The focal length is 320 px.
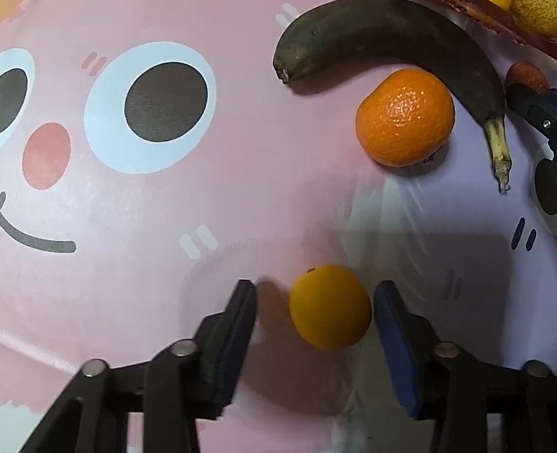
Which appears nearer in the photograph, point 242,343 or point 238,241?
point 242,343

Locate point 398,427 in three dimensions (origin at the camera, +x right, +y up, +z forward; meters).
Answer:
(0.064, -0.115, 0.143)

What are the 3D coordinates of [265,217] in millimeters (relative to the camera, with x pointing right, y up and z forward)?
(-5, 4, 137)

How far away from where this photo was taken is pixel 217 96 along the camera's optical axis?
13.6 cm

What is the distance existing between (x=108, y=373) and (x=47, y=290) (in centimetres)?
8.8

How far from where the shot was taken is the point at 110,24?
12.9 cm

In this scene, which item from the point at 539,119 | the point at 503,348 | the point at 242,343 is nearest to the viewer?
the point at 242,343

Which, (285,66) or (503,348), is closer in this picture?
(285,66)

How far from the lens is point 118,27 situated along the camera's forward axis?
0.130 meters

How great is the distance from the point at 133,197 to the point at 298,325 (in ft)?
0.291

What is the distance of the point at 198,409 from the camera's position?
68mm

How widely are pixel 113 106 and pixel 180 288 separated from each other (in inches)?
3.58

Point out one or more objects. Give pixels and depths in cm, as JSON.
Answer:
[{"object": "mandarin", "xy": [404, 117], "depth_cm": 10.6}, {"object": "small orange", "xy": [329, 305], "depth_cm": 11.2}, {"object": "blackened banana", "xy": [390, 38], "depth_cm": 12.3}]

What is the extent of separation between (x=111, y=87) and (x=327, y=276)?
0.439 feet

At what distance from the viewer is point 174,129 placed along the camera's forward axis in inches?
5.24

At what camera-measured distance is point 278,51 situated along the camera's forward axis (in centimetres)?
12.2

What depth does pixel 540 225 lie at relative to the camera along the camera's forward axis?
15.7 centimetres

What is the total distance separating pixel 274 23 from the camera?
13.9 centimetres
